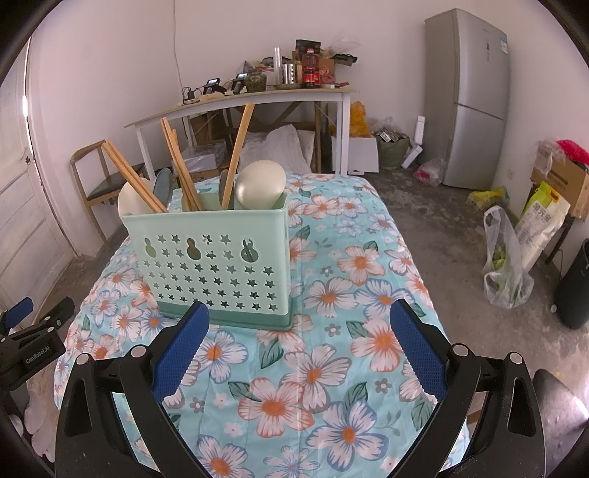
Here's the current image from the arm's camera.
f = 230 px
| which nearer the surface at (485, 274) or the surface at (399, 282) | The surface at (399, 282) |
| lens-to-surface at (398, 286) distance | 238 millimeters |
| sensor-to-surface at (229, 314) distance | 215 millimeters |
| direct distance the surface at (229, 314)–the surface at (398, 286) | 186 millimeters |
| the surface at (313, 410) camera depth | 146 millimeters |
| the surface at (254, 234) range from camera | 171 millimeters |
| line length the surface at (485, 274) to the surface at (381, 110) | 1665 millimeters |
